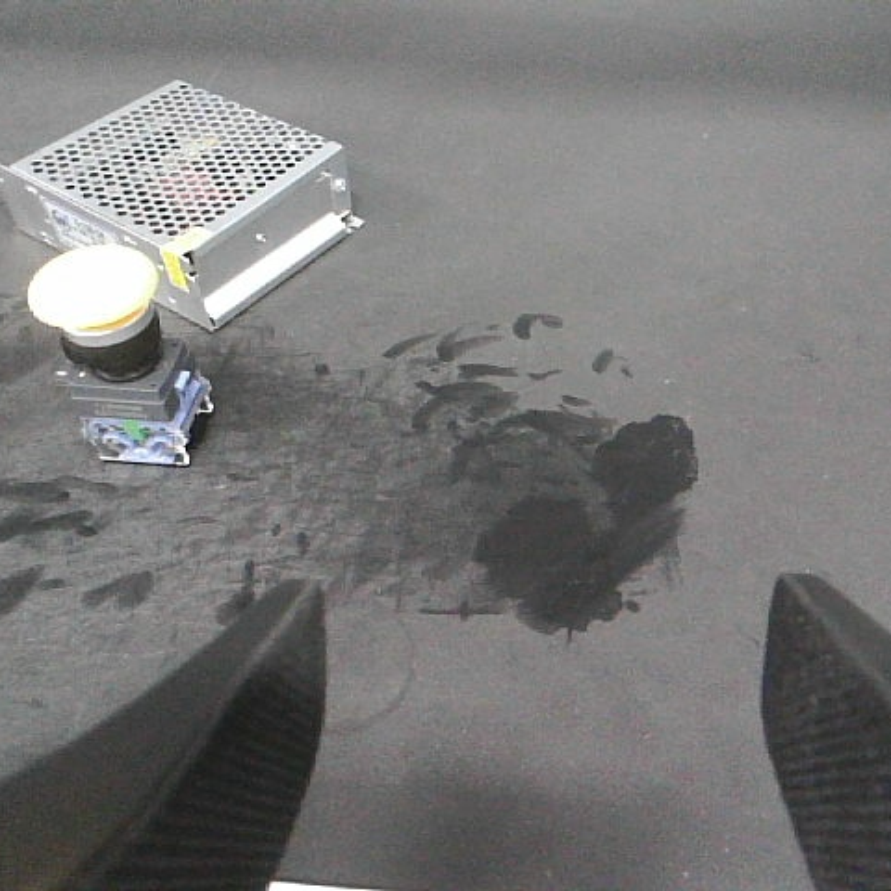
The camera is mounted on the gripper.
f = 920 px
Prompt: Tell me which way, left or right, the TCP should go for the yellow cap.
Options: left | right
Response: left

Prompt: how much further does the gripper need to advance to be level with the yellow cap
Options: 19.0 cm | 8.9 cm | 13.0 cm
Response: 19.0 cm

